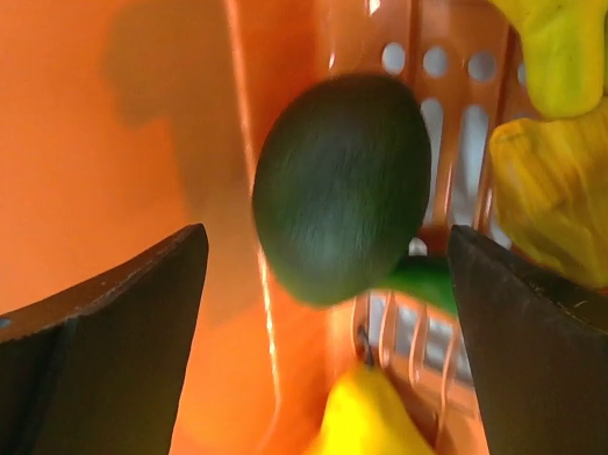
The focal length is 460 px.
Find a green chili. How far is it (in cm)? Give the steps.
Position in the image: (426, 279)
Edge pixels: (418, 300), (436, 257)
Apparent size = sqrt((436 - 418)**2 + (300 - 257)**2) = 47 px
Actual size ~ 1.8 cm
Depth = focal length * actual size / apparent size = 460 * 1.8 / 47 = 17.6 cm
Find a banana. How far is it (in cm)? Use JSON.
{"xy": [565, 17], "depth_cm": 9.5}
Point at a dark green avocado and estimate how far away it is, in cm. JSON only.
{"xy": [342, 186], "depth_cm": 13.3}
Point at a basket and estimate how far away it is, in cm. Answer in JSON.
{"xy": [88, 122], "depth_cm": 13.6}
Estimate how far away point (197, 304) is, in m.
0.134
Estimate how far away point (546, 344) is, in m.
0.084
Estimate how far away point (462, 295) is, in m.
0.131
